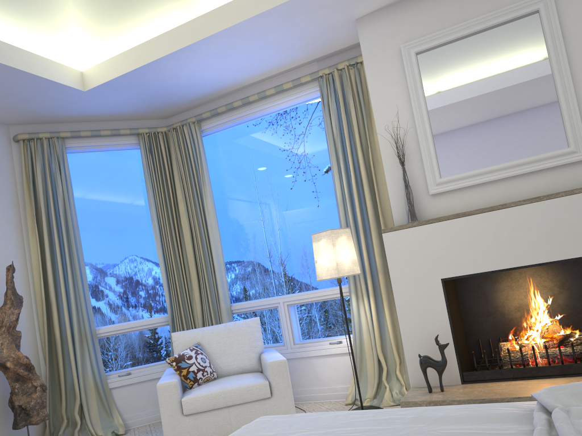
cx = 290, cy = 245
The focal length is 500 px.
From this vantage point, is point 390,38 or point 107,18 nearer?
point 390,38

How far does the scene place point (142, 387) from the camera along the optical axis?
13.2 feet

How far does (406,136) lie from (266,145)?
4.31ft

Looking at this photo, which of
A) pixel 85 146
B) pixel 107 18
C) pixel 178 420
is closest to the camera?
pixel 178 420

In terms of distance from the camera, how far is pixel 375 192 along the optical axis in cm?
348

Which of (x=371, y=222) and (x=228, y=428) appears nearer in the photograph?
(x=228, y=428)

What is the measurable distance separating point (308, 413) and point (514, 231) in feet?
5.89

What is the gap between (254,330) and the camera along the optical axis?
357 cm

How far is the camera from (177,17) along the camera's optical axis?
130 inches

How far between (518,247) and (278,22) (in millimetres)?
1946

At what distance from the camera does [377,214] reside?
3.51m

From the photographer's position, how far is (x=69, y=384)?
3.80 m

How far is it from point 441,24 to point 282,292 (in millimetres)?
2184

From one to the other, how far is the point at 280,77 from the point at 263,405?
2429 millimetres

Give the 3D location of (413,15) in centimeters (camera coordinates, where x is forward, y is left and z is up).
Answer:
(307, -75, 140)

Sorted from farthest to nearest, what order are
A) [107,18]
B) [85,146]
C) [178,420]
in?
[85,146], [107,18], [178,420]

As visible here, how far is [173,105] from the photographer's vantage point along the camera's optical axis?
13.5 ft

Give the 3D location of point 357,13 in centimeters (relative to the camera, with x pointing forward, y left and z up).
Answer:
(317, -42, 146)

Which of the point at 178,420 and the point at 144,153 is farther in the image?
the point at 144,153

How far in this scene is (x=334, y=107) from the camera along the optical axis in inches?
143

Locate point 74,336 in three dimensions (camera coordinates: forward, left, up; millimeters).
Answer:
(3820, 1641, -694)

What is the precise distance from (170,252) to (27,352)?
129 cm

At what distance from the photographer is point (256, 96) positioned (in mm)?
3896
